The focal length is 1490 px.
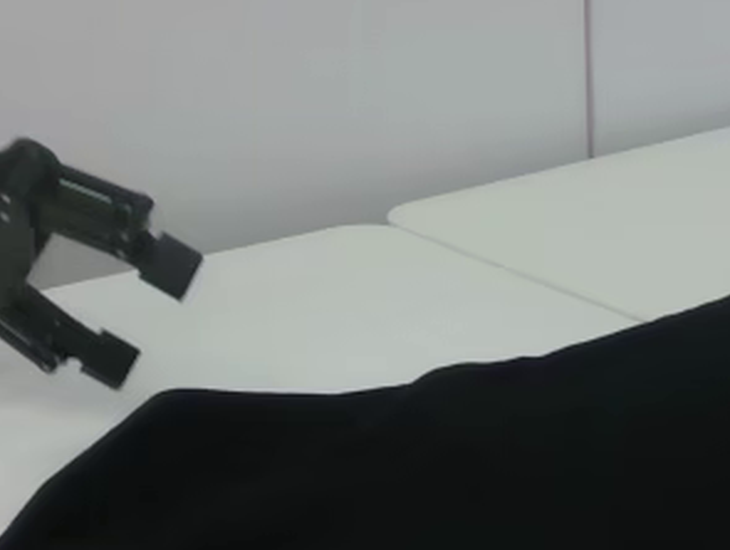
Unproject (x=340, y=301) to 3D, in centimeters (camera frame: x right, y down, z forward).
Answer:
(-1.2, 1.3, 73.5)

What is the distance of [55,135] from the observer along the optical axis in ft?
2.749

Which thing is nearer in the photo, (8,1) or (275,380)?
(275,380)

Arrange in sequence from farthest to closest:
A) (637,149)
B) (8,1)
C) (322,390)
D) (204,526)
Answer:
1. (637,149)
2. (8,1)
3. (322,390)
4. (204,526)

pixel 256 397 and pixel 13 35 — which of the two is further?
pixel 13 35

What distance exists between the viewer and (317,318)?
714 millimetres

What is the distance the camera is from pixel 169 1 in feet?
2.772

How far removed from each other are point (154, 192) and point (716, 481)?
0.455m

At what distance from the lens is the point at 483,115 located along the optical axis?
952 mm

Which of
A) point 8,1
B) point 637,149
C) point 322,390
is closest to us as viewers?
point 322,390

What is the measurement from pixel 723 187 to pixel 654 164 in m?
0.074

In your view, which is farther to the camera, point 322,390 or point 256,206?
point 256,206

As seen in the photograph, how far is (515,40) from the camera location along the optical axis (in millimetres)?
949

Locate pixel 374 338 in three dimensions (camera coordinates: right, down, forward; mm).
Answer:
(4, 29, 680)

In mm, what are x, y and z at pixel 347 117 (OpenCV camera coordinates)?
(-10, -95, 911)

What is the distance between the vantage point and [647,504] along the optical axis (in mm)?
487

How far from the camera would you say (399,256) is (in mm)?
801

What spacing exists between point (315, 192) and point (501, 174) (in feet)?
0.431

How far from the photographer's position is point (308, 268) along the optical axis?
795 millimetres

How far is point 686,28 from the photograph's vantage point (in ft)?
3.290

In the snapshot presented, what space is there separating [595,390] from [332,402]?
0.103 meters

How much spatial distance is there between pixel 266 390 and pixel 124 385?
65mm

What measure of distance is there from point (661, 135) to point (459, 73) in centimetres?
16.8
